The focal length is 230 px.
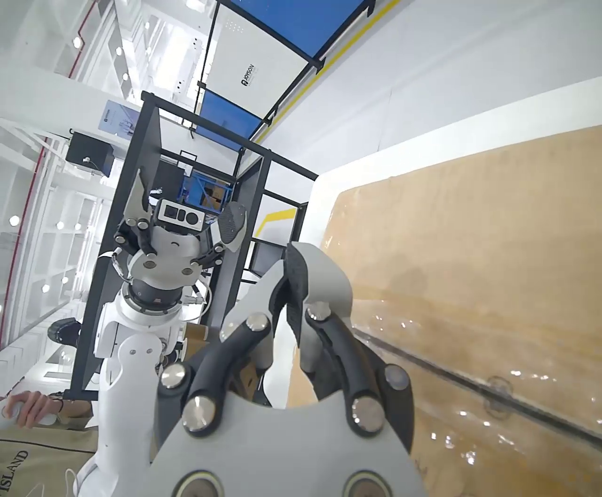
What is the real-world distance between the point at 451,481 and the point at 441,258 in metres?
0.103

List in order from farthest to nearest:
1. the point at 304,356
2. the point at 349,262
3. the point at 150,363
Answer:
the point at 150,363 > the point at 349,262 > the point at 304,356

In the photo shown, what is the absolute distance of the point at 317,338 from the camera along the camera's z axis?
80mm

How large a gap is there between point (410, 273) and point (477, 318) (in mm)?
42

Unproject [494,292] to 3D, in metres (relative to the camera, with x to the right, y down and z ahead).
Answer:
(0.090, 0.019, 0.098)

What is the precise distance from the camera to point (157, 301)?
0.876 feet

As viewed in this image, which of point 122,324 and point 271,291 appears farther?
point 122,324

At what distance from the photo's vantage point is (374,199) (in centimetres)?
18.4

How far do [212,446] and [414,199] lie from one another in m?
0.161

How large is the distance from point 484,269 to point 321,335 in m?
0.087

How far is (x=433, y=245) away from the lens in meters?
0.129

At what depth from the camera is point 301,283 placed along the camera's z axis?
0.098 m

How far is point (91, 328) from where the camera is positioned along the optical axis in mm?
515

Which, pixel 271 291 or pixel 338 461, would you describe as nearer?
pixel 338 461

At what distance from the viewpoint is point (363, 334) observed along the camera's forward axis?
0.508ft

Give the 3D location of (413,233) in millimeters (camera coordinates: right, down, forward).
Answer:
(76, -10, 143)

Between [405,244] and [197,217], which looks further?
[197,217]

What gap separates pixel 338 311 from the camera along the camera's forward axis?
0.301ft

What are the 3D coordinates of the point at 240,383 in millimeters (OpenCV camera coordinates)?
(-17, 43, 73)

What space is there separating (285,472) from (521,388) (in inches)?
3.82

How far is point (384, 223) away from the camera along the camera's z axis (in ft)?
0.548

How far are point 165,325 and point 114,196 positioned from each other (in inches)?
16.46

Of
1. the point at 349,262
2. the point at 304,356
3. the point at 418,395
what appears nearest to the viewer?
the point at 304,356
